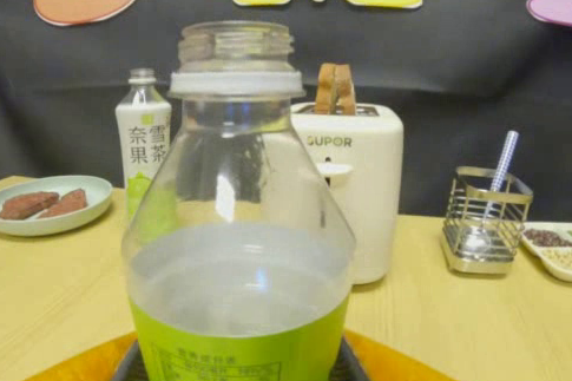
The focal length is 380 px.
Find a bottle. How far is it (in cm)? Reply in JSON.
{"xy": [240, 236], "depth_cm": 9.1}
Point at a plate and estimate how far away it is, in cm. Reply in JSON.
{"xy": [30, 227], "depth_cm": 40.5}
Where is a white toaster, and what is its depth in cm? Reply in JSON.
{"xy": [355, 144], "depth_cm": 28.9}
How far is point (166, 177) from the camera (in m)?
0.100
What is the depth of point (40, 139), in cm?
72.8
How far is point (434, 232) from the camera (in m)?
0.425
